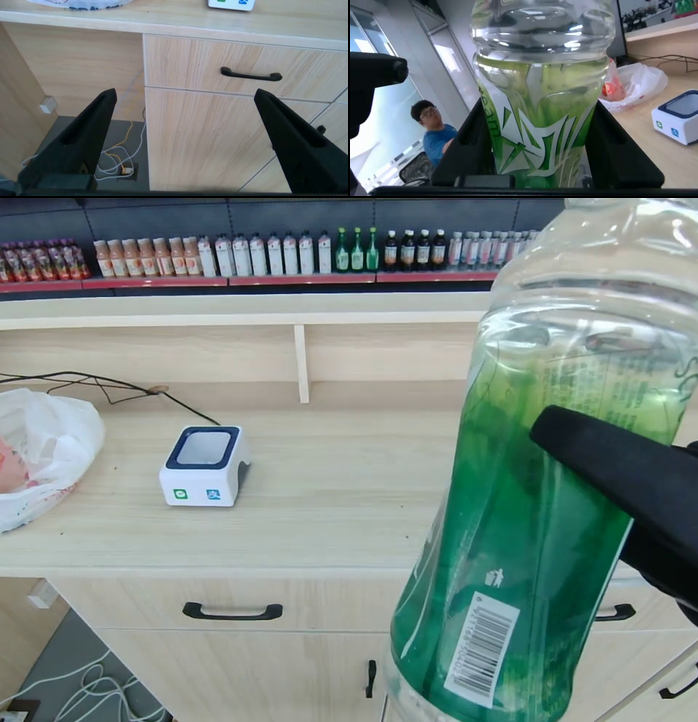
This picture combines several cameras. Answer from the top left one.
Need depth of the drawers seen at [217, 60] from the camera. I need it in millimetres. -> ~361 millimetres.
Need depth of pixel [254, 57] from the camera. I need it in millimetres. -> ~355 millimetres.
Need depth of pixel [94, 51] from the camera. I need it in millimetres. -> ~923 millimetres.
